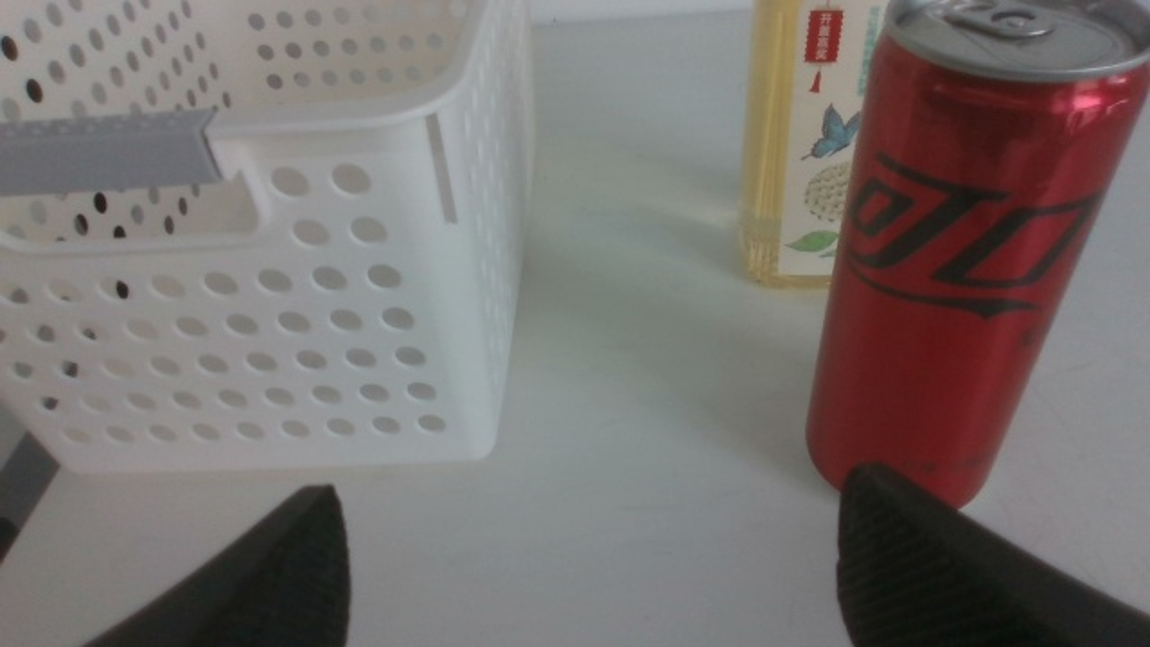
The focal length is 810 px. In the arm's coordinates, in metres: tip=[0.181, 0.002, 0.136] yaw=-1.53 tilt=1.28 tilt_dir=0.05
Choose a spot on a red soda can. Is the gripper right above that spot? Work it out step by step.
Red soda can: at (1008, 81)
Where the gripper would land: below the image
Gap right in the image: about 0.083 m
Gap up in the image: about 0.078 m
Image right, in the arm's axes = (cos(yaw), sin(yaw)) = (cos(-1.53), sin(-1.53)) = (0.041, -0.999)
Image up, in the arm's axes = (-sin(yaw), cos(yaw)) = (0.999, 0.041)
Move = gap right * image right + gap up * image up = 0.083 * (0.041, -0.999) + 0.078 * (0.999, 0.041) = (0.081, -0.080) m
Target = tip + move = (0.181, 0.002) + (0.081, -0.080) = (0.262, -0.078) m
Distance to move = sqrt(0.081^2 + (-0.080)^2) = 0.114 m
Lined up (within 0.02 m)? 0.114 >= 0.02, so no
